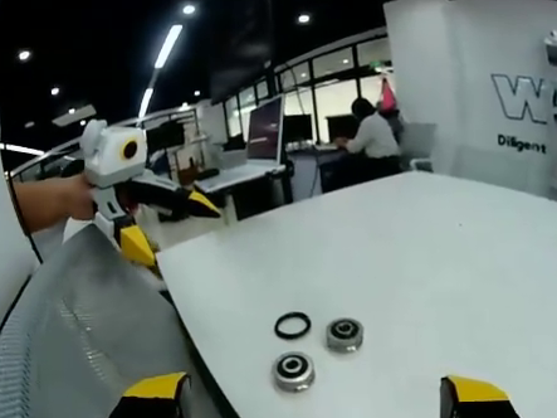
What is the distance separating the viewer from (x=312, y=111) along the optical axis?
162.52 inches

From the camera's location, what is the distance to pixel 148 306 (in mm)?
351

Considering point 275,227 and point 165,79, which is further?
point 165,79

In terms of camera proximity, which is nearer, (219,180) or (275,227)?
(275,227)

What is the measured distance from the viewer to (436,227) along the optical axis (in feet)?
1.742

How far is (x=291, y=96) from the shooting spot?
4.415 meters

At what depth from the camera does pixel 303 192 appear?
2453 millimetres

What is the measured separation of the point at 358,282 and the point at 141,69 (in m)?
4.257

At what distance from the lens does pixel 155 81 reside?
370.9cm

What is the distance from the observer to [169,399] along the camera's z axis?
0.339 feet

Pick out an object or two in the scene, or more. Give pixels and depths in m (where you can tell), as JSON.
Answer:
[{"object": "ring", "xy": [292, 325]}, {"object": "wheel", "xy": [292, 370], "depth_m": 0.221}]

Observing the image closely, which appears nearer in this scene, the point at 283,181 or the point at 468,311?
the point at 468,311

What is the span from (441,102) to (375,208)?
200.9 cm

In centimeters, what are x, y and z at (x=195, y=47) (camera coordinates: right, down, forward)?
(-123.6, -231.0, 315.6)

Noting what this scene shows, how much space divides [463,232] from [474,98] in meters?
2.108

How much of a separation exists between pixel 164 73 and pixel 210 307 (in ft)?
14.488

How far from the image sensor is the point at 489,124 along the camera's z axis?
172.1cm

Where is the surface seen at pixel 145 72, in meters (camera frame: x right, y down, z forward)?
(-2.098, -2.150, 3.360)
